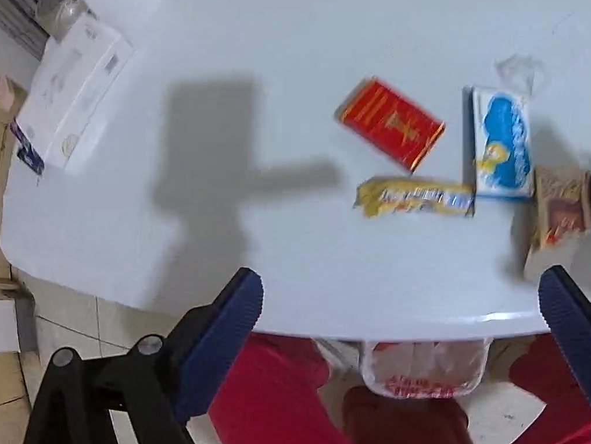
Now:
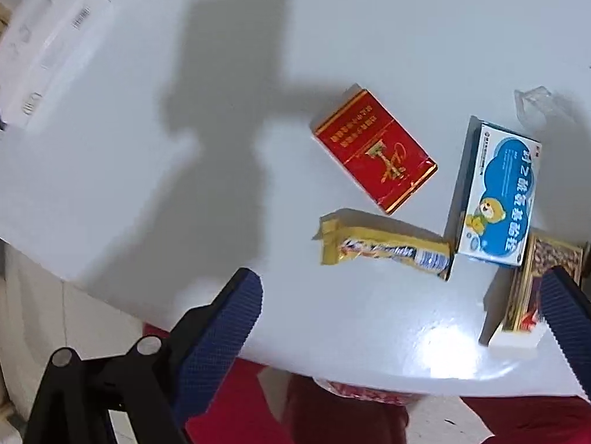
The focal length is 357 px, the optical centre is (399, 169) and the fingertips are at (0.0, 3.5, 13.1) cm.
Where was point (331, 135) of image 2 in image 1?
[354, 117]
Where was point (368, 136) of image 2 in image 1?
[384, 112]
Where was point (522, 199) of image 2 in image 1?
[520, 139]
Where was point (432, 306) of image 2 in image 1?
[464, 244]
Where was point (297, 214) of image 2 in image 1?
[335, 188]
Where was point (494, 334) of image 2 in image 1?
[524, 260]
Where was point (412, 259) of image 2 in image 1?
[441, 201]
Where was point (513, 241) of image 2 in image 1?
[522, 174]
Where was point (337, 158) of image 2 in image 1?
[361, 135]
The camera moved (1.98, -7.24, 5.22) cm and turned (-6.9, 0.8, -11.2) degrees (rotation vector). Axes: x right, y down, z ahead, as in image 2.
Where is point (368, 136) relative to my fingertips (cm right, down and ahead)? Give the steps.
Match in image 1: (384, 112)
Lens distortion: small
Without the rotation = (384, 112) rotated by (6.9, -0.8, 11.2) degrees = (394, 65)
Shift in y = 65 - 136 = -71 px
Pixels from centre = 65 - 169 = -104 px
Depth = (focal length × move down - pixels from centre × move ahead) / shift = (357 × (-7.24) - (-104) × 5.22) / (-71) = (-2584.68 - (-542.88)) / (-71) = -2041.8 / (-71) = 28.8 cm
Right of the camera = (x - centre x) × depth / focal length = (368 - 399) × 28.8 / 357 = -2.5 cm
Down from the camera = (y - centre y) × depth / focal length = (136 - 169) × 28.8 / 357 = -2.7 cm
From the fingertips = (right, down, depth) - fingertips = (-2.5, -2.7, 28.8) - (0.0, 3.5, 13.1) = (-2.5, -6.2, 15.7) cm
Would the fingertips close on that exact spot? no
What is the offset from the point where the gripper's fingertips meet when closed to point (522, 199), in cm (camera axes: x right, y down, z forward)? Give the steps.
Match in image 1: (520, 139)
Lens distortion: small
Without the rotation = (520, 139) rotated by (6.9, -0.8, 11.2) degrees = (524, 120)
Shift in y = 120 - 199 = -79 px
Pixels from centre = 120 - 169 = -49 px
Depth = (focal length × move down - pixels from centre × move ahead) / shift = (357 × (-7.24) - (-49) × 5.22) / (-79) = (-2584.68 - (-255.78)) / (-79) = -2328.9 / (-79) = 29.5 cm
Right of the camera ≈ 10.5 cm
Down from the camera ≈ 2.5 cm
From the fingertips = (right, down, depth) - fingertips = (10.5, 2.5, 29.5) - (0.0, 3.5, 13.1) = (10.5, -1.0, 16.4) cm
Would the fingertips close on that exact spot? no
